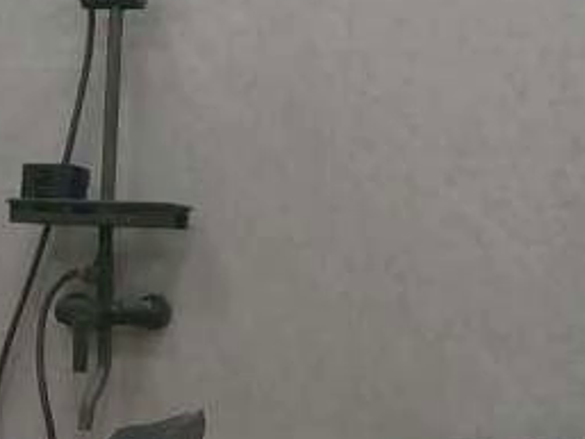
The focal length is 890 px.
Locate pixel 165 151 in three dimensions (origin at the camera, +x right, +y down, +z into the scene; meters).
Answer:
(-0.212, -0.116, 1.532)

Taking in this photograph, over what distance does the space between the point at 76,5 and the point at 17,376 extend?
649 millimetres

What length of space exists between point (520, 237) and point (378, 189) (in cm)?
24.1

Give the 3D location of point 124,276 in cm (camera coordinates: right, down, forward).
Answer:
(-28.2, 9.6, 154.1)

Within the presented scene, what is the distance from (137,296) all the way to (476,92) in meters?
0.662

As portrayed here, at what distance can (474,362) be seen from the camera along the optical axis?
141.5 cm

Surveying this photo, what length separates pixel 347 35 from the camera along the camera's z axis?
147.2cm

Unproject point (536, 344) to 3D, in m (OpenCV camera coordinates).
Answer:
(0.391, 0.200, 1.395)

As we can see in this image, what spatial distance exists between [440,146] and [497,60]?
6.59 inches

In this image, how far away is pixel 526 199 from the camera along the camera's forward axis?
1404 millimetres

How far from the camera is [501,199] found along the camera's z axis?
1412 millimetres

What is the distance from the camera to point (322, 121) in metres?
1.477

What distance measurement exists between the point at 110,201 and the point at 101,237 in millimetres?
61

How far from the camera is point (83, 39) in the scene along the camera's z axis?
1.571 metres

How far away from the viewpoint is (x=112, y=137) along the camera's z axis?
1494 millimetres

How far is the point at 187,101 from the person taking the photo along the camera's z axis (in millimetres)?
1526

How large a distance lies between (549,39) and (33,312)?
0.982 m

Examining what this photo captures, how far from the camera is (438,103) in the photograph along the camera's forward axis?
56.59 inches
